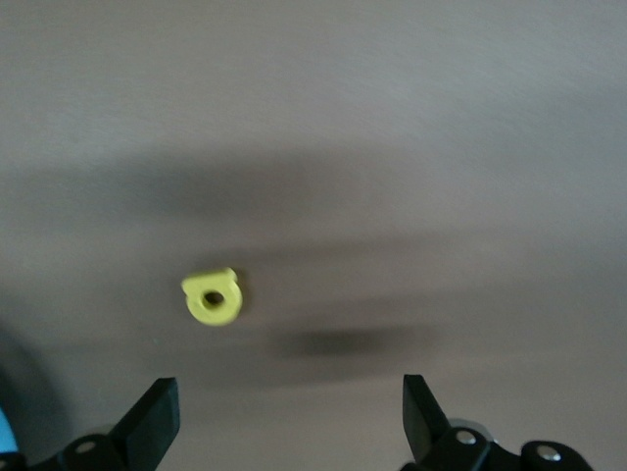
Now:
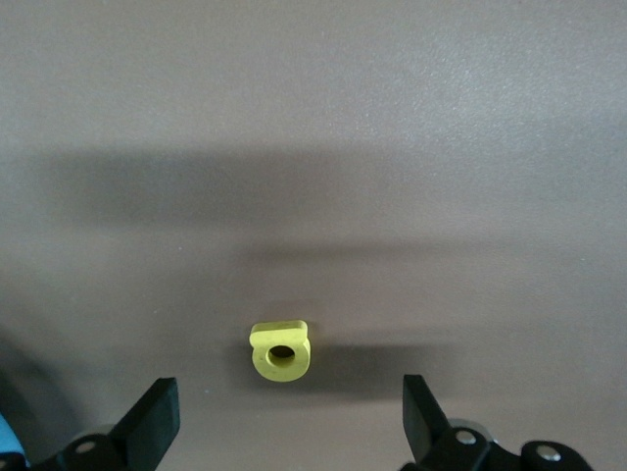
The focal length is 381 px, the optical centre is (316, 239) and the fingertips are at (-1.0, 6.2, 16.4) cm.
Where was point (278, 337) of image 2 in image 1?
[208, 283]
